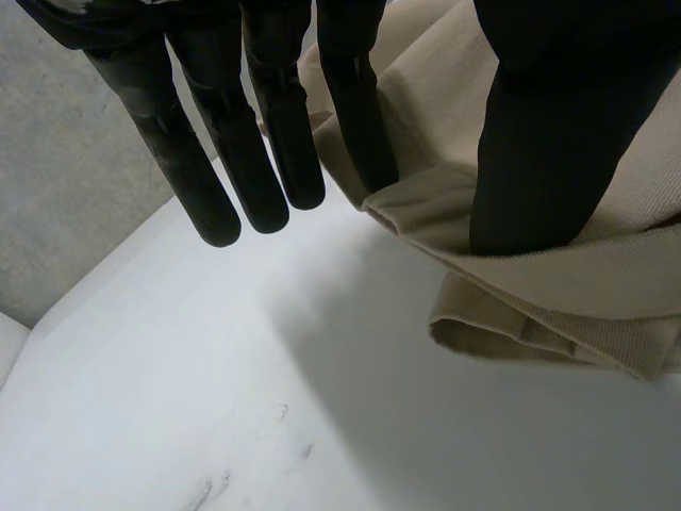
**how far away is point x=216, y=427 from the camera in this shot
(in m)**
0.186 m.

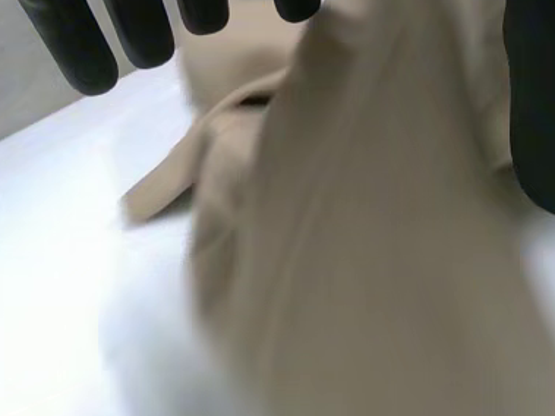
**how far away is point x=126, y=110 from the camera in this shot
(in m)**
0.610 m.

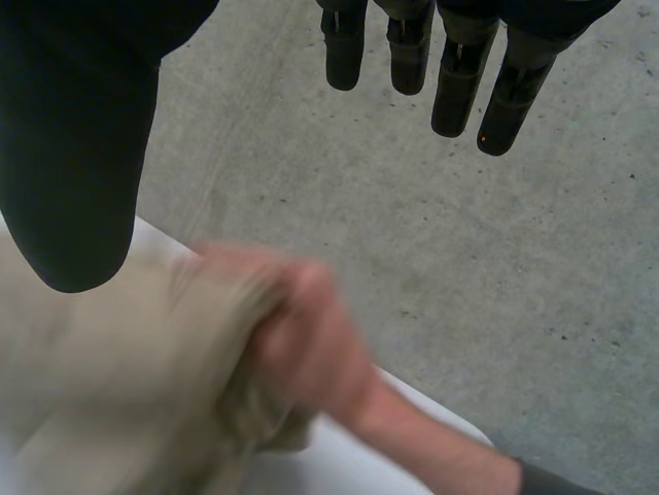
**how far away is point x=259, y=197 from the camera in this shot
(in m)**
0.712 m.

